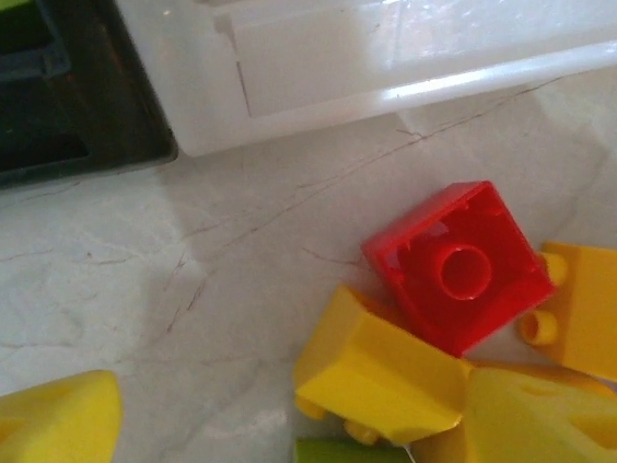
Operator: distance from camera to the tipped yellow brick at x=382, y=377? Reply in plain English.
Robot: It's about 9.3 cm away.
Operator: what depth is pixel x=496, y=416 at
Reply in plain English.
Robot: Its depth is about 8.2 cm.
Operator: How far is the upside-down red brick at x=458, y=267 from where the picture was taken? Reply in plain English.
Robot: About 10.4 cm from the camera.
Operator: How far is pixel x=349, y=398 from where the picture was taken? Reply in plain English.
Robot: It's roughly 10.2 cm from the lens.
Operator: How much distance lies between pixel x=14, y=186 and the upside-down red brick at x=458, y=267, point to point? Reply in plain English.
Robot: That's roughly 9.9 cm.
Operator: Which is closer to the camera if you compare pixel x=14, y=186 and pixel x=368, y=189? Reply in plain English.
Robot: Pretty sure it's pixel x=14, y=186.
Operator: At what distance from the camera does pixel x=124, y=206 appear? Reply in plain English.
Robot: Roughly 11.5 cm from the viewpoint.
